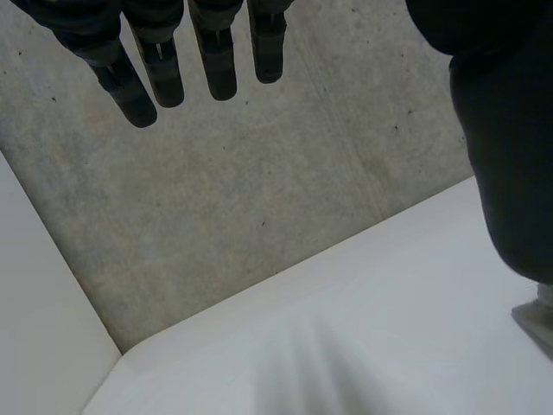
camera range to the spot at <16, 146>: 61 centimeters
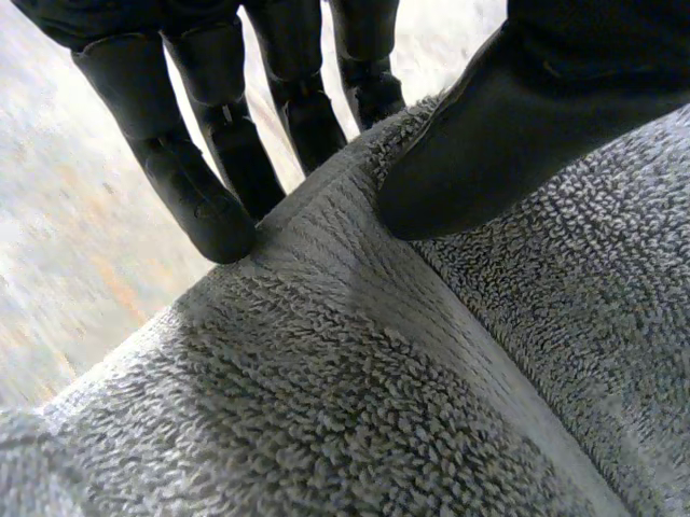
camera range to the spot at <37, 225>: 61 centimeters
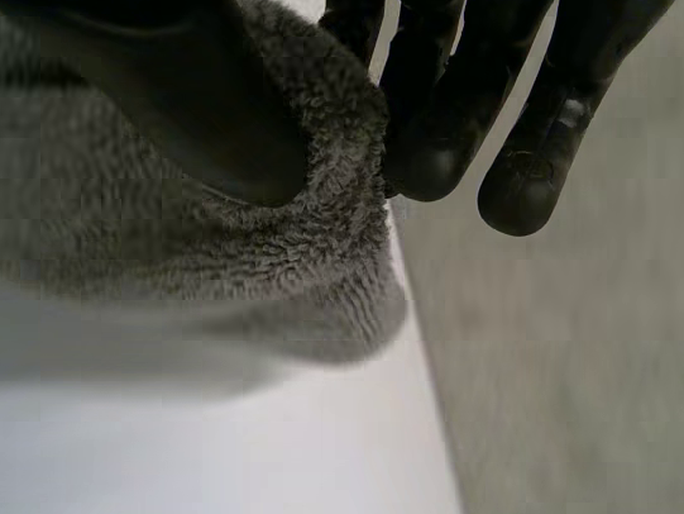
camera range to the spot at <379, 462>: 45 centimeters
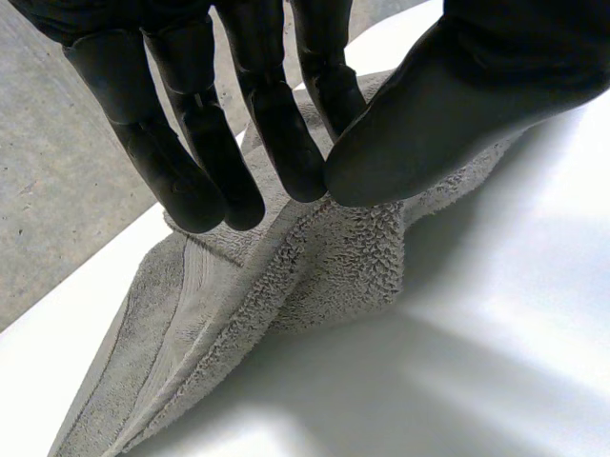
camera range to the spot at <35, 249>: 59 centimeters
